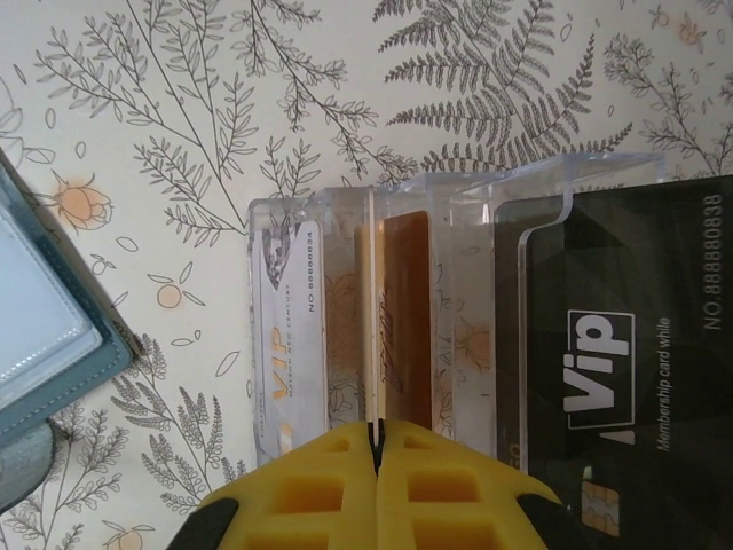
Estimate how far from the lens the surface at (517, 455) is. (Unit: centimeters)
Roughly 11.8 cm.
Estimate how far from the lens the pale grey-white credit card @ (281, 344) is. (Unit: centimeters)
Roughly 15.7 cm.
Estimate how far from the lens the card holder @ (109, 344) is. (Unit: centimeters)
Roughly 16.9 cm.
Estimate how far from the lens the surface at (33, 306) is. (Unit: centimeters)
Roughly 15.8 cm.
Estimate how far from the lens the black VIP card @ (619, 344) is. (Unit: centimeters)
Roughly 10.1 cm.
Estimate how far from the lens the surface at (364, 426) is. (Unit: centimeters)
Roughly 8.7 cm.
